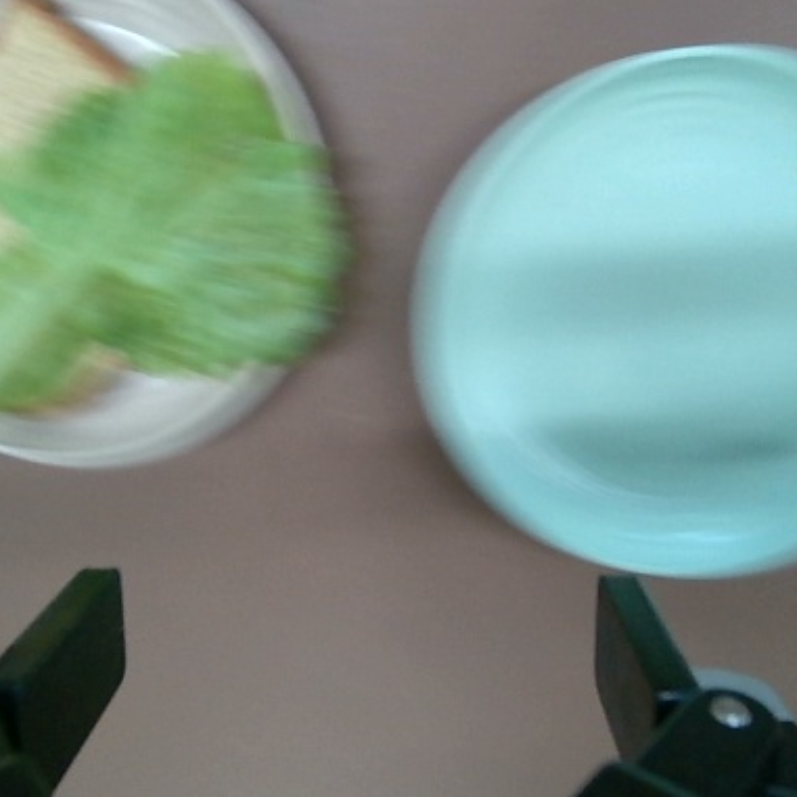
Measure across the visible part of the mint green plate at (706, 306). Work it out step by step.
Real span ≈ 20.1 cm
Opposite edges: (704, 47), (704, 576)
Apparent span = 576 - 47 = 529 px
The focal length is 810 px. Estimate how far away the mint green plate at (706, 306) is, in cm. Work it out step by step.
Distance from the camera = focal length × real span / apparent span = 810 × 20.1 / 529 = 30.8 cm
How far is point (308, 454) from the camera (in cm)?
34.1
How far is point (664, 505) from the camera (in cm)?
32.9
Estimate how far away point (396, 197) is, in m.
0.320
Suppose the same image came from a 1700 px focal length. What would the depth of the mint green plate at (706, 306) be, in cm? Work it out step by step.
Distance from the camera = focal length × real span / apparent span = 1700 × 20.1 / 529 = 64.6 cm
